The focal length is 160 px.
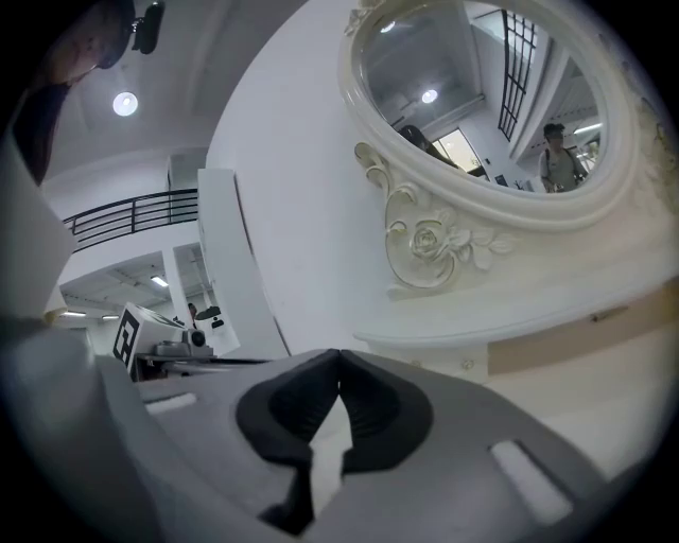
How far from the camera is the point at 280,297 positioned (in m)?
0.791

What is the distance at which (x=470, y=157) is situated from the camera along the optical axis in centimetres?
18.1

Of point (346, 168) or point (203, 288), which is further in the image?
point (203, 288)

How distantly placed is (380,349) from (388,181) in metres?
0.285

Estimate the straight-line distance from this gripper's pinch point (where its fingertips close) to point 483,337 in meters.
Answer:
0.141

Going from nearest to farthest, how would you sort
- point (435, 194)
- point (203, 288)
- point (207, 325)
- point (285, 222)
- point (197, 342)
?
point (197, 342) < point (435, 194) < point (285, 222) < point (207, 325) < point (203, 288)

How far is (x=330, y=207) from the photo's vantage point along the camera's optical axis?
16.85 inches

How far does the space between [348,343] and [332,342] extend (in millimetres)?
88

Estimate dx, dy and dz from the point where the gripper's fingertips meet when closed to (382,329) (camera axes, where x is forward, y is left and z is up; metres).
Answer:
(0.115, -0.067, -0.032)

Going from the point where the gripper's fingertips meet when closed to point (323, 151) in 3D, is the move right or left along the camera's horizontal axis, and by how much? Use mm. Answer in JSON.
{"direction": "left", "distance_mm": 44}

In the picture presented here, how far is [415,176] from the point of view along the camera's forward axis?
0.223 metres

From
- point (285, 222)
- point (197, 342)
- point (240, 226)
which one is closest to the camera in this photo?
point (197, 342)

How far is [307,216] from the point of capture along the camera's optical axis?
0.502 metres

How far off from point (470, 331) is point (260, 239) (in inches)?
36.11

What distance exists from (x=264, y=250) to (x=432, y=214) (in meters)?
0.796

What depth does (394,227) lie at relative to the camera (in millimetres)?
279

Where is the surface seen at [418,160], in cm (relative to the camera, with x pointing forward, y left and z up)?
(20.8, -12.2, 17.4)

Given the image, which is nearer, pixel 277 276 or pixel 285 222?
pixel 285 222

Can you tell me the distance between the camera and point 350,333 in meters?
0.487

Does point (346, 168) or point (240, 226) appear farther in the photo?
point (240, 226)

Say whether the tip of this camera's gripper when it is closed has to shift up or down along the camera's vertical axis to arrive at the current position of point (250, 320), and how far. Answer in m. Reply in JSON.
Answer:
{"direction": "down", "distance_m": 0.238}

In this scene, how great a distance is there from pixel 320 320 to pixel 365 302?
9.53 inches

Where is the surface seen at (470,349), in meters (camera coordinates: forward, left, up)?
(0.140, -0.146, -0.089)

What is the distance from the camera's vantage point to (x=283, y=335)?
915mm

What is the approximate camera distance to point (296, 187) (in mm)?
506

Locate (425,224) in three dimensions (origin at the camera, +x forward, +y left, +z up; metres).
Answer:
(0.233, -0.136, 0.075)

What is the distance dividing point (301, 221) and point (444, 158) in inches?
17.46
